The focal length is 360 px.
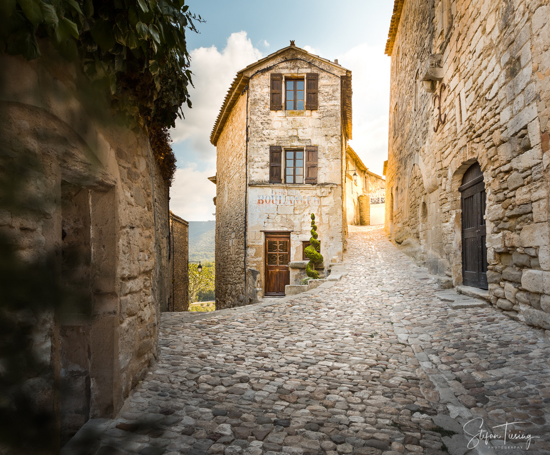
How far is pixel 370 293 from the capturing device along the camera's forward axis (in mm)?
7660

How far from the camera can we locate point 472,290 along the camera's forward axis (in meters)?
5.84

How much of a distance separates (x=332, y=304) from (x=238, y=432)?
4701 mm

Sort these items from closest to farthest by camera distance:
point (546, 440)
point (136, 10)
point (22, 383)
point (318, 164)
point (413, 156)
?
point (22, 383)
point (136, 10)
point (546, 440)
point (413, 156)
point (318, 164)

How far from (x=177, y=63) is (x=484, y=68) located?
4475 mm

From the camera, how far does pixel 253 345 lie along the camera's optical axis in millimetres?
4500

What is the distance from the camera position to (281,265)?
40.0 ft

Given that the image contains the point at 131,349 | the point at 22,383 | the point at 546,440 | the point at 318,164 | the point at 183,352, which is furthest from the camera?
the point at 318,164

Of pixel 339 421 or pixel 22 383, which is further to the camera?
pixel 339 421

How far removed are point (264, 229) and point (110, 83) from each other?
10.2 m

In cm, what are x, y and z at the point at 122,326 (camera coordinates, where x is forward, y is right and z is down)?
(272, -116, 75)

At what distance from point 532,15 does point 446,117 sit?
321 centimetres

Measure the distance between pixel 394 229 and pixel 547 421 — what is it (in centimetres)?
1263

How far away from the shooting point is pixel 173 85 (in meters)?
3.32

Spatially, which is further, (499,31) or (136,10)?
(499,31)

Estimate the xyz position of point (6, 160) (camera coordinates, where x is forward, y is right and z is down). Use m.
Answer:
(0.47, -0.35, -0.09)

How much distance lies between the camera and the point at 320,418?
2646mm

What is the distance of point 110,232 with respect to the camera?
257 centimetres

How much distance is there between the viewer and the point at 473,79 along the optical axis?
18.4 feet

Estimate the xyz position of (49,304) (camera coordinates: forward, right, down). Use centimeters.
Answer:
(49, -31, 11)

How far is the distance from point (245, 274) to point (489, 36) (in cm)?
941

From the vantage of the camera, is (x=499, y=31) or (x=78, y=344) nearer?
(x=78, y=344)

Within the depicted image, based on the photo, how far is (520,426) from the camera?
241 cm
